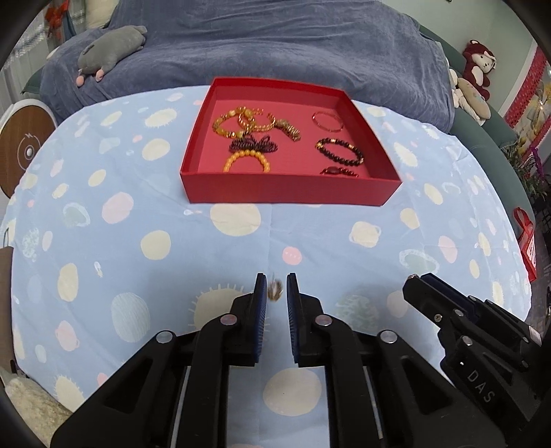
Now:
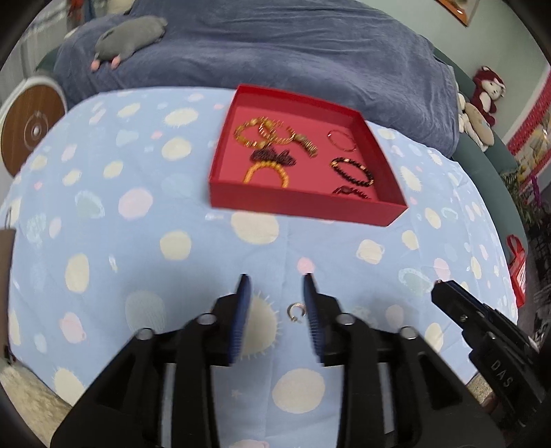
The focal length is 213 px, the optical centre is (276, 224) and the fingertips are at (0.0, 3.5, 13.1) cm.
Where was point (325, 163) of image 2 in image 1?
[310, 146]
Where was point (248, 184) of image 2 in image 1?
[226, 173]
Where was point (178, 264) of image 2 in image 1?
[159, 263]
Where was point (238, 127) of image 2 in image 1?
[217, 119]
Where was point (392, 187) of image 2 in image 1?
[384, 163]
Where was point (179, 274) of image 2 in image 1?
[160, 273]
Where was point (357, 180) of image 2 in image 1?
[346, 159]
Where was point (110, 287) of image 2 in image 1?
[97, 293]
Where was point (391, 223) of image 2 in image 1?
[386, 201]
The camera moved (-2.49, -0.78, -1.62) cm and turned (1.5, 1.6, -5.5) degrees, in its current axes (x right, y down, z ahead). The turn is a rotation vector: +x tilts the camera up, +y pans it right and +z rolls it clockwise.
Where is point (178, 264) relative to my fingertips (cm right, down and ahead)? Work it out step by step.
In image 1: (159, 263)
Lens distortion: too large to triangulate
Estimated depth ≈ 19.2 cm
Right of the camera ≈ -9.6 cm
Down from the camera ≈ 4.0 cm
From the fingertips = (right, down, depth) - fingertips = (-9.6, 4.0, 19.2) - (0.0, 3.5, 13.1) = (-9.6, 0.5, 6.1) cm
Between the fingers? no
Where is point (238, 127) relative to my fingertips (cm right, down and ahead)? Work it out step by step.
In image 1: (217, 119)
Lens distortion: too large to triangulate
Estimated depth ≈ 30.6 cm
Right of the camera ≈ -5.8 cm
Down from the camera ≈ -15.2 cm
From the fingertips = (right, down, depth) - fingertips = (-5.8, -15.2, 30.6) - (0.0, 3.5, 13.1) = (-5.8, -18.7, 17.5) cm
Between the fingers? no
